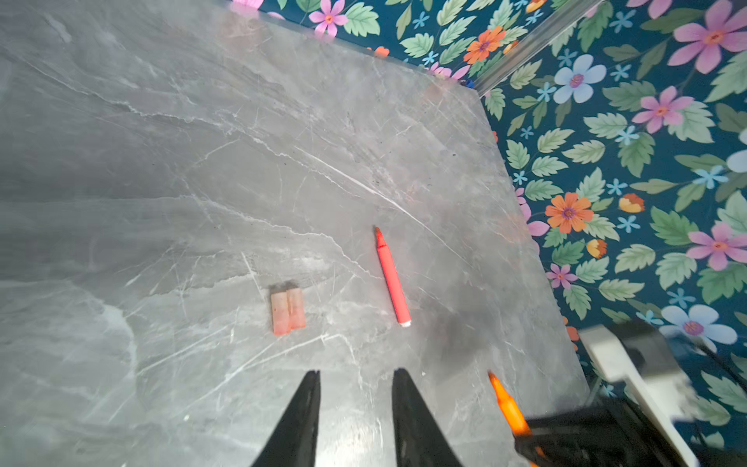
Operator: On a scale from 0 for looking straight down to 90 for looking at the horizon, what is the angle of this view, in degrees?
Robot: 41
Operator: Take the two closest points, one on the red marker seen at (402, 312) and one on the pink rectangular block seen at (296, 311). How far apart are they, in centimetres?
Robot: 11.6
